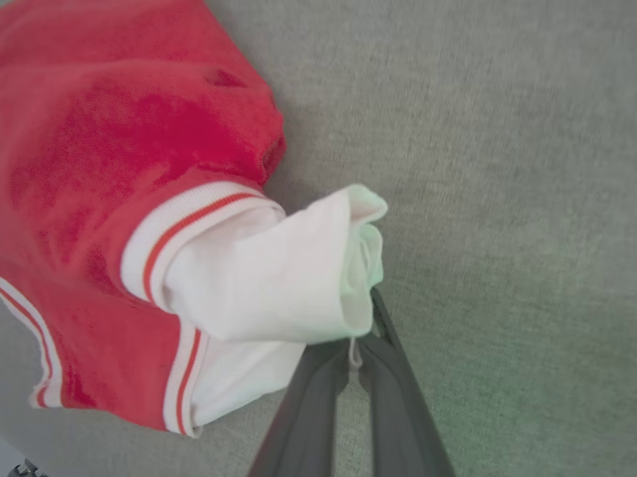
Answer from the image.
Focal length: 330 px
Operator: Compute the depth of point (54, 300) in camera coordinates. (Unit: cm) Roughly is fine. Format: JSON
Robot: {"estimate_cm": 17}
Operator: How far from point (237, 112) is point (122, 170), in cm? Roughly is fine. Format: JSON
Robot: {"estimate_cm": 4}
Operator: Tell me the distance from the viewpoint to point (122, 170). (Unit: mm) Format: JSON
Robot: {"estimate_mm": 116}
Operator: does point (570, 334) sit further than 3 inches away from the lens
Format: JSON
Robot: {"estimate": true}
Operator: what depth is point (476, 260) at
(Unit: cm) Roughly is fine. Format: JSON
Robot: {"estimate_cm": 12}
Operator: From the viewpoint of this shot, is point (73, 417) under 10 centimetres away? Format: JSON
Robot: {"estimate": false}
